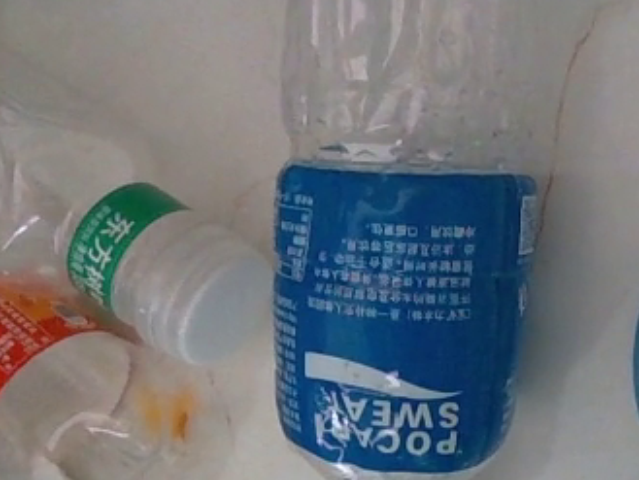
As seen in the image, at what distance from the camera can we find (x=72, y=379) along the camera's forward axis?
24.6cm

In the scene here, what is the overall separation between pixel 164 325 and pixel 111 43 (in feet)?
0.384

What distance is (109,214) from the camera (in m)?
0.226

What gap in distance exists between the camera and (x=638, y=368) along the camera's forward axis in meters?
0.182

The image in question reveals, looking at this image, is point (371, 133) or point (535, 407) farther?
point (535, 407)

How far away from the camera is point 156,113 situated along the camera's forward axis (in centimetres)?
27.3

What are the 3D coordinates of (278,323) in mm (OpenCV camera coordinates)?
(-9, 20, 181)

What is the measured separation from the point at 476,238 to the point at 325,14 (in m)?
0.058

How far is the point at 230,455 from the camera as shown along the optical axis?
267 millimetres

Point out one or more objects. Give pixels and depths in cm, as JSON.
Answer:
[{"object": "bottle", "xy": [406, 323], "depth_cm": 16.0}]

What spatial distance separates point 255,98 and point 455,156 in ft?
0.337

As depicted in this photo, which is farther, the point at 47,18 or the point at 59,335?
the point at 47,18

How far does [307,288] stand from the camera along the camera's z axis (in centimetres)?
17.1

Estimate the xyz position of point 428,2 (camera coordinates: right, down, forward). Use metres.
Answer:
(0.023, -0.050, 0.162)

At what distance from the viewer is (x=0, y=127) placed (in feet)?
0.779

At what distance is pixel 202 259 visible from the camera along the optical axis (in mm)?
215

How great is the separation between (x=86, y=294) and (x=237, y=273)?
5.0 cm

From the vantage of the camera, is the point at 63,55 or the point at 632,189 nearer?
the point at 632,189
